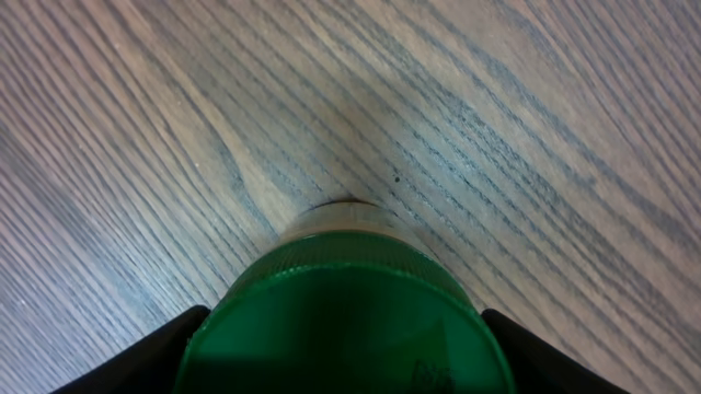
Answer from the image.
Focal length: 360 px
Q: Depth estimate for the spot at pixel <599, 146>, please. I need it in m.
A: 0.142 meters.
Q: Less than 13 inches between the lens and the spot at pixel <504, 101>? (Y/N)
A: Y.
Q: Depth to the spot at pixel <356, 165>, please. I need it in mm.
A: 144 millimeters.
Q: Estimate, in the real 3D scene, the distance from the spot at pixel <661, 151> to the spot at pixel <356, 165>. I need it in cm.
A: 12.3 centimeters.
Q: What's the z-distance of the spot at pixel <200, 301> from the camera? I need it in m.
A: 0.151 meters.
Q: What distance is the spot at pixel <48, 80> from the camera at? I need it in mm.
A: 144 millimeters.
